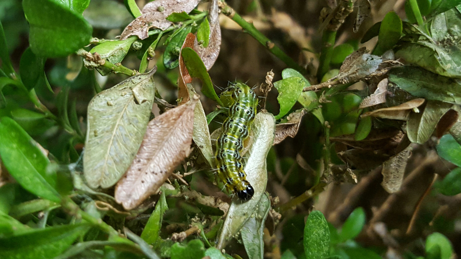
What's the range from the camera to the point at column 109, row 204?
It's about 7 cm away.
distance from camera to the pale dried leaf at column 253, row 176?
Maybe 8 cm.
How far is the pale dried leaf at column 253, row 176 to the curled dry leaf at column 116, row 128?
Around 3 cm.
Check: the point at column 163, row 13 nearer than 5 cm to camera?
no
